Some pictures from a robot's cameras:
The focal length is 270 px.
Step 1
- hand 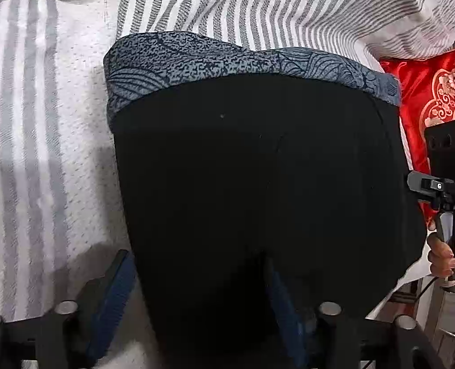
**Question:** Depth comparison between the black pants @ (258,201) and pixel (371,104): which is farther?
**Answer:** Pixel (371,104)

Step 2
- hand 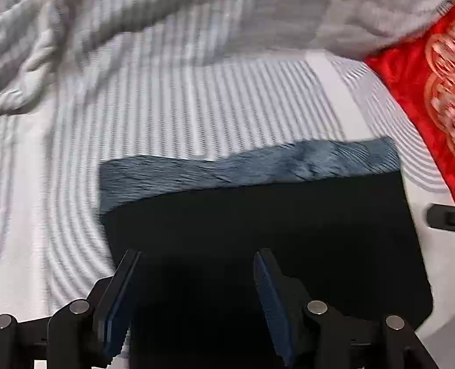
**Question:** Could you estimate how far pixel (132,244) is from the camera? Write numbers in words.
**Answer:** Sixteen centimetres

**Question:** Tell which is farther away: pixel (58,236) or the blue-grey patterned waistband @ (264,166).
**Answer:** Pixel (58,236)

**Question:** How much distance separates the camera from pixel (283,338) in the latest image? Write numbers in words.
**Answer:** Seven centimetres

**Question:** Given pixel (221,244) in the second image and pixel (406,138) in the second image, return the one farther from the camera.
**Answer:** Pixel (406,138) in the second image

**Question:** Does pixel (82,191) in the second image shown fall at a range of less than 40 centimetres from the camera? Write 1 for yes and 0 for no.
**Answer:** 1

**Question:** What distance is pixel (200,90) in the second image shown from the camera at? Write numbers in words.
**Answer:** Thirty-one centimetres

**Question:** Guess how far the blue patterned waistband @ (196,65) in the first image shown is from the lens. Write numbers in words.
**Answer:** Eleven centimetres

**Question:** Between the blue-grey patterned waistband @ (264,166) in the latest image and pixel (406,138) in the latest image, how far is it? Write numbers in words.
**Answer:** Thirty-three centimetres

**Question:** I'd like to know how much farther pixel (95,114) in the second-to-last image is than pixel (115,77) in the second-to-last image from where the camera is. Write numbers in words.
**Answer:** Two centimetres

